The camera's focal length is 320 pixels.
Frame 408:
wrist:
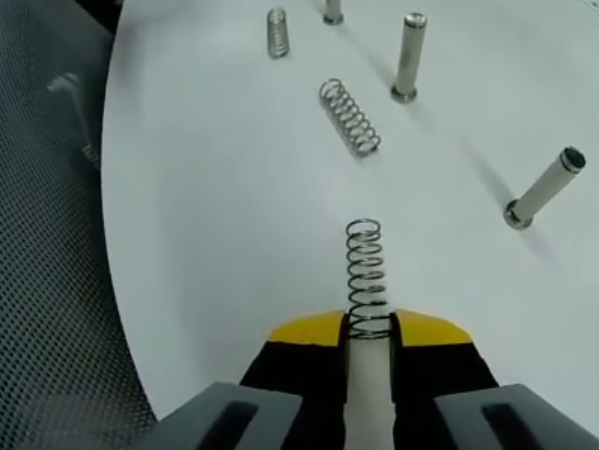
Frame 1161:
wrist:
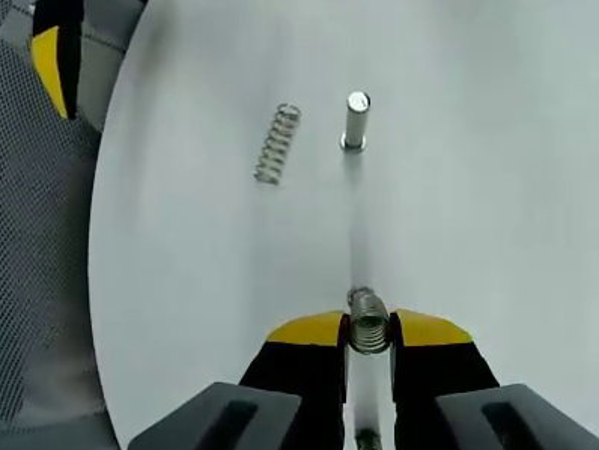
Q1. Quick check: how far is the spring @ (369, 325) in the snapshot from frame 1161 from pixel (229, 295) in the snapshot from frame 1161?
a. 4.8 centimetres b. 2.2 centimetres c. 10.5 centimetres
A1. c

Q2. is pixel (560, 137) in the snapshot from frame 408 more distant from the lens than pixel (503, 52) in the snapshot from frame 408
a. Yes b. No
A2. b

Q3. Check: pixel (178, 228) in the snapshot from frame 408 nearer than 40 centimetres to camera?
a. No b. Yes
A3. b

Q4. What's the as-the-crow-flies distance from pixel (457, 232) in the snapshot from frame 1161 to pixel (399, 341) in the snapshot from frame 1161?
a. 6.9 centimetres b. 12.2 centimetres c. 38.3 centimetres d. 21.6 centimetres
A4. b

